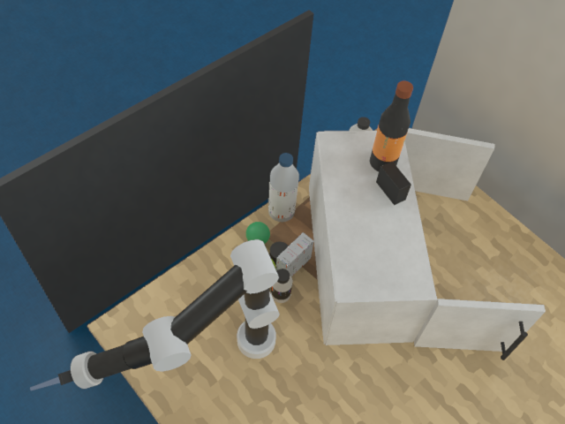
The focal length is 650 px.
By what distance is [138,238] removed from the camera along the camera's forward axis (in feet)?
6.536

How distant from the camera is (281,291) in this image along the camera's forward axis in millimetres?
1400

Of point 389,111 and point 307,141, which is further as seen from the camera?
point 307,141

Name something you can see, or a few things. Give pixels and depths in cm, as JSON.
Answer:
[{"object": "ball", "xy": [258, 231], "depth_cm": 148.1}, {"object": "bottle", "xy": [282, 286], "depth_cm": 138.9}]

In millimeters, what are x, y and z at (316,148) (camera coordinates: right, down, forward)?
(76, -142, 1456)

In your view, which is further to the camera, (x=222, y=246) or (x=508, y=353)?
(x=222, y=246)

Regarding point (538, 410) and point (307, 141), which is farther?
point (307, 141)

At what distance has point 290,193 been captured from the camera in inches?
57.71

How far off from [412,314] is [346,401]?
0.759 ft

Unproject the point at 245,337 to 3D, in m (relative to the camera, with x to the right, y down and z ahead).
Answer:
(-0.077, 0.263, 1.356)

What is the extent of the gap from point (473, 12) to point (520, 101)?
0.786 ft

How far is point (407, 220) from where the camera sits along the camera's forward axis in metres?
1.330

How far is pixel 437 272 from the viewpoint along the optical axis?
150.9cm

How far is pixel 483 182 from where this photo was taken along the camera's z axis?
6.001 ft

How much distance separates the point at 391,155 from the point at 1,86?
6.409 feet

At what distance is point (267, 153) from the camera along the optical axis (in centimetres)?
218.3

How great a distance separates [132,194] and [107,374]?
798 mm

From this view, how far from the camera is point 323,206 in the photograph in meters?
1.357
